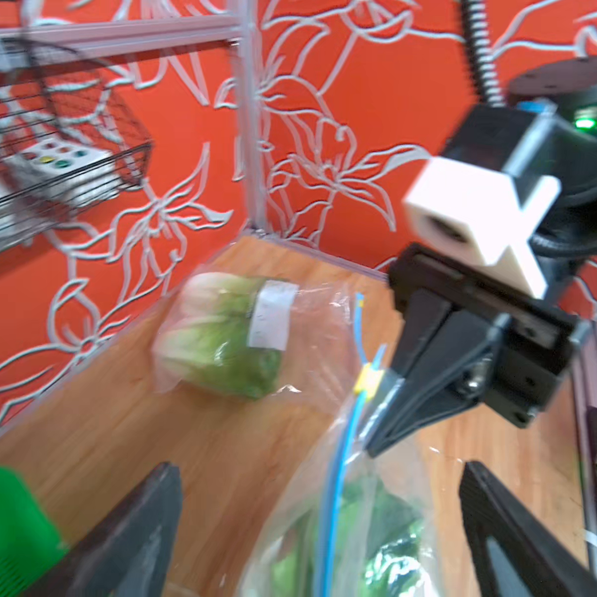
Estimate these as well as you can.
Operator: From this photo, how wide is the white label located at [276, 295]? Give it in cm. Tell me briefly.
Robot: Measured across, the white label located at [276, 295] comes to 5.5 centimeters.
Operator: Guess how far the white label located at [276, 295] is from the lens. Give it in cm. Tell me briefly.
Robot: The white label located at [276, 295] lies at roughly 52.3 centimeters from the camera.
